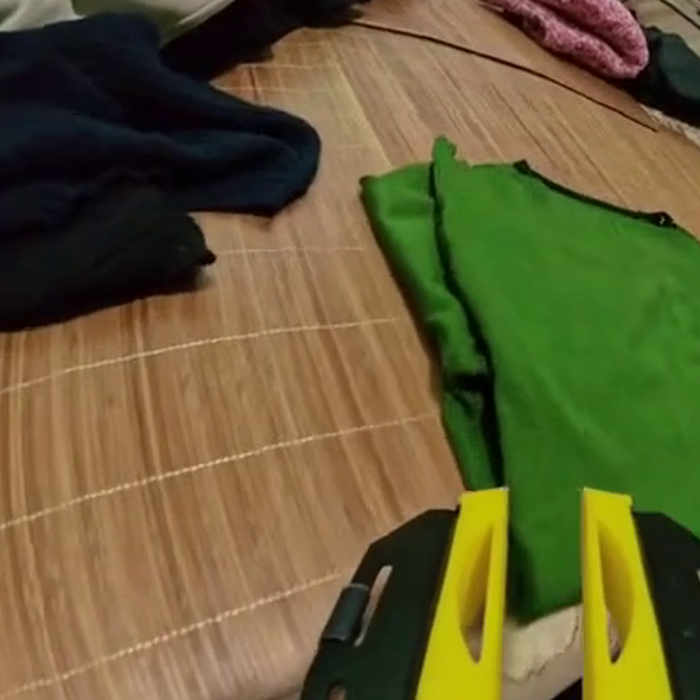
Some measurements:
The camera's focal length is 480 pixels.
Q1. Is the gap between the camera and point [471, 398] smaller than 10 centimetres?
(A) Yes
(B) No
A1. B

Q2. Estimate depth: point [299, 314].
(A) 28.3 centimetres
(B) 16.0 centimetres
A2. A

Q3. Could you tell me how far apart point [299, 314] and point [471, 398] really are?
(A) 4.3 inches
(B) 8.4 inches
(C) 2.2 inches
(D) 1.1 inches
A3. A

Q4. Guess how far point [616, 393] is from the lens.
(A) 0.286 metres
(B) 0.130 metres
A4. A

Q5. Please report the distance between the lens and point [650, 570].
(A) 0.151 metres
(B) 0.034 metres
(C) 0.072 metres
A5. C

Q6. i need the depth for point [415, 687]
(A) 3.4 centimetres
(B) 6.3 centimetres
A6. B

